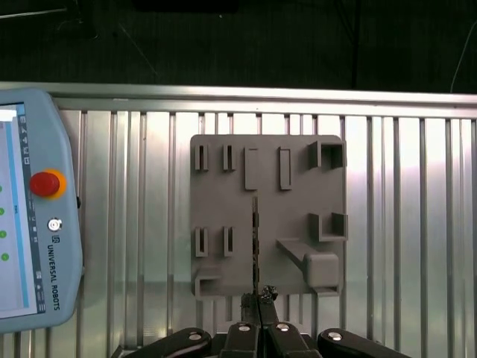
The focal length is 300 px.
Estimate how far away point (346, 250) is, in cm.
41.1
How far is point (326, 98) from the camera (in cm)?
41.5
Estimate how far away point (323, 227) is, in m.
0.402
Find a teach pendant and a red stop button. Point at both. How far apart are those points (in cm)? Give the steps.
Teach pendant: pixel (37, 217), depth ≈ 35.5 cm
Red stop button: pixel (45, 183), depth ≈ 33.7 cm
Difference across the image ≈ 4.6 cm
Depth difference = 35.5 − 33.7 = 1.8 cm
Distance = √(difference across the image² + depth difference²) = √(4.6² + 1.8²) = 4.9 cm
